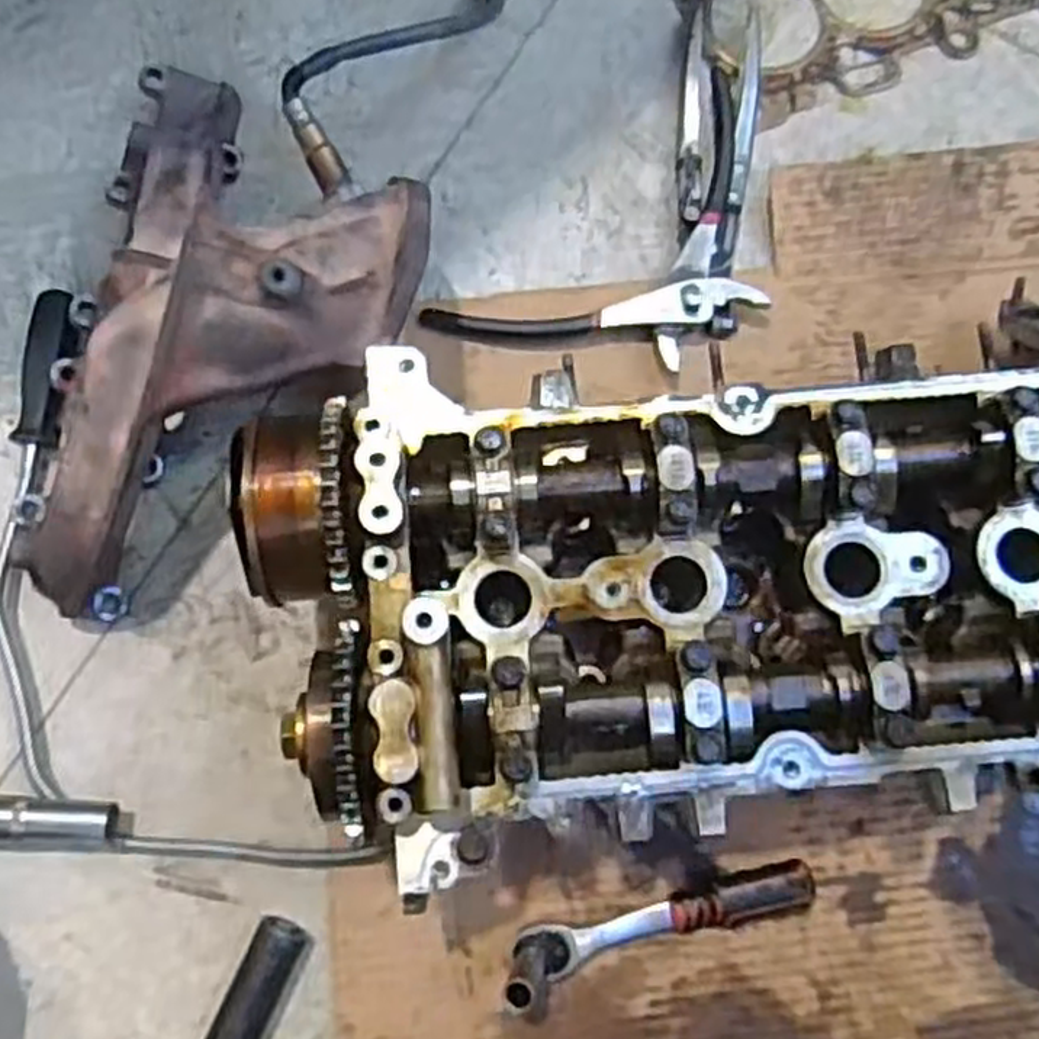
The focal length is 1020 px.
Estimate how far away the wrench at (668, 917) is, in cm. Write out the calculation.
Edge pixels: (501, 995), (811, 870)
Real span across the view ~ 16.6 cm
Span in pixels = sqrt((811 - 501)**2 + (995 - 870)**2) = 334 px
Depth = focal length * real span / span in pixels = 1020 * 16.6 / 334 = 50.7 cm
